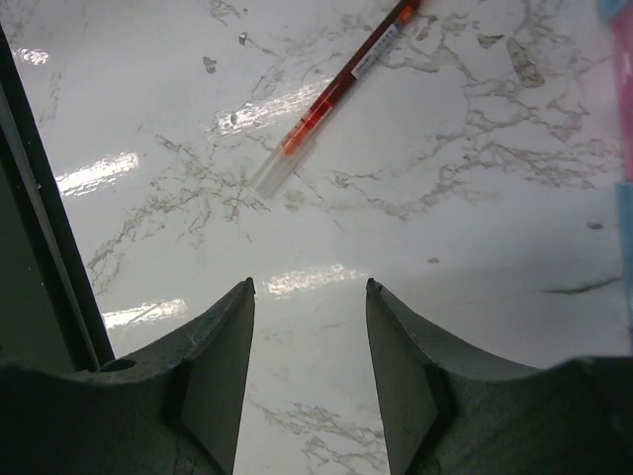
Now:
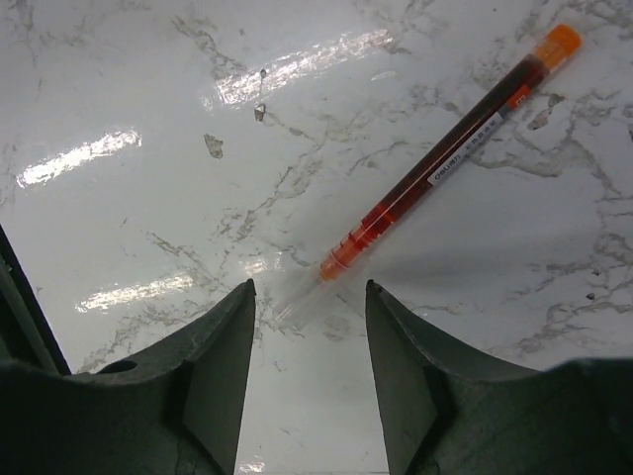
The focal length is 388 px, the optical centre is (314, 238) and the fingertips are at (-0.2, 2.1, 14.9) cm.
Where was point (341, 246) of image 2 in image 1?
[296, 128]
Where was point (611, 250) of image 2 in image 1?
[476, 122]
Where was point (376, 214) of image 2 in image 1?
[319, 101]
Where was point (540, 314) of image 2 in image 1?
[434, 174]
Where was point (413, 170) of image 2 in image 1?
[343, 69]
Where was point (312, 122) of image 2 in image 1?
[277, 43]
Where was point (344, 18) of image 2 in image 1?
out of view
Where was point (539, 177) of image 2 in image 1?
[426, 73]
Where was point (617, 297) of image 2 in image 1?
[483, 156]
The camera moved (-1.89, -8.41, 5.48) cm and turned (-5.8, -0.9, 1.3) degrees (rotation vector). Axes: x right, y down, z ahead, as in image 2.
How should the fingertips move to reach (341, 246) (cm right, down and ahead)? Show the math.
In image 1: (296, 128)
Lens distortion: small
Corrected for the turn = (296, 128) rotated by (5.8, 0.9, -1.3) degrees = (299, 85)
Disparity in y = 85 − 246 = -161 px
Pixels from centre = 85 − 238 = -153 px
Depth = (focal length × move down − pixels from centre × move ahead) / disparity = (388 × (-8.41) − (-153) × 5.48) / (-161) = (-3263.08 − (-838.44)) / (-161) = -2424.64 / (-161) = 15.1 cm
Right of the camera = (x − centre x) × depth / focal length = (341 − 314) × 15.1 / 388 = 1.1 cm
Down from the camera = (y − centre y) × depth / focal length = (246 − 238) × 15.1 / 388 = 0.3 cm
From the fingertips = (right, down, depth) − fingertips = (1.1, 0.3, 15.1) − (-0.2, 2.1, 14.9) = (1.3, -1.8, 0.2) cm
If I closed now, would that point be between the fingertips? maybe
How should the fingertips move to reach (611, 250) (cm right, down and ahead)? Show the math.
In image 1: (476, 122)
Lens distortion: small
Corrected for the turn = (476, 122) rotated by (5.8, 0.9, -1.3) degrees = (486, 73)
Disparity in y = 73 − 250 = -177 px
Pixels from centre = 73 − 238 = -165 px
Depth = (focal length × move down − pixels from centre × move ahead) / disparity = (388 × (-8.41) − (-165) × 5.48) / (-177) = (-3263.08 − (-904.2)) / (-177) = -2358.88 / (-177) = 13.3 cm
Right of the camera = (x − centre x) × depth / focal length = (611 − 314) × 13.3 / 388 = 10.2 cm
Down from the camera = (y − centre y) × depth / focal length = (250 − 238) × 13.3 / 388 = 0.4 cm
From the fingertips = (right, down, depth) − fingertips = (10.2, 0.4, 13.3) − (-0.2, 2.1, 14.9) = (10.4, -1.7, -1.6) cm
If I closed now, would that point be between the fingertips? no
